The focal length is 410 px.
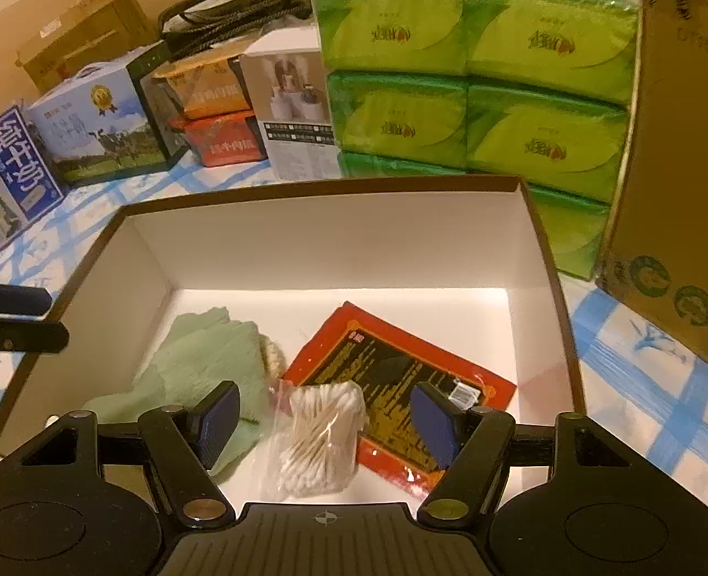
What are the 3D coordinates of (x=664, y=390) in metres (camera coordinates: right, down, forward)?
(0.246, 0.079, 0.251)

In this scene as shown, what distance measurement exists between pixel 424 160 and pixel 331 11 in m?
0.157

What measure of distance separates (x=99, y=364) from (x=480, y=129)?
0.373 m

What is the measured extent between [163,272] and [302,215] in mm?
175

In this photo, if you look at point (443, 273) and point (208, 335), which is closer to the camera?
point (208, 335)

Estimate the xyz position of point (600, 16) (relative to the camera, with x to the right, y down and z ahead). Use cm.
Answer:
(17.3, -18.4, 20.0)

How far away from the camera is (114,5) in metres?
0.891

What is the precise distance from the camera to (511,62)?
26.1 centimetres

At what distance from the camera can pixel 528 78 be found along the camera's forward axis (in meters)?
0.261

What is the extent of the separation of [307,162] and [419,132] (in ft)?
0.589

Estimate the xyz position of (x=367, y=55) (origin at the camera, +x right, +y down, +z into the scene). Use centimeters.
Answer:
(1.4, -19.7, 31.3)

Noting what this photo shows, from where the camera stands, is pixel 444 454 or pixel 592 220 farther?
pixel 592 220

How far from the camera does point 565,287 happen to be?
0.335m

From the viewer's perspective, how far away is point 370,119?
355 millimetres

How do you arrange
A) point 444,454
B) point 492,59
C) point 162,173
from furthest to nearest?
point 162,173
point 492,59
point 444,454

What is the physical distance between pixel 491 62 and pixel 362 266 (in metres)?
0.199

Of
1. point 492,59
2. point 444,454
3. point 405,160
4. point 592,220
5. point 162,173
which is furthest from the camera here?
point 162,173

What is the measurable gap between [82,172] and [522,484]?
819 millimetres

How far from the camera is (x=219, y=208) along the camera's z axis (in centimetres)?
32.2

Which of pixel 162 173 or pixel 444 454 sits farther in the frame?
pixel 162 173

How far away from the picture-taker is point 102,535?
4.3cm

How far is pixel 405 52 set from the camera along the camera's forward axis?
297 millimetres

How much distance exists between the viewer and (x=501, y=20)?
242mm
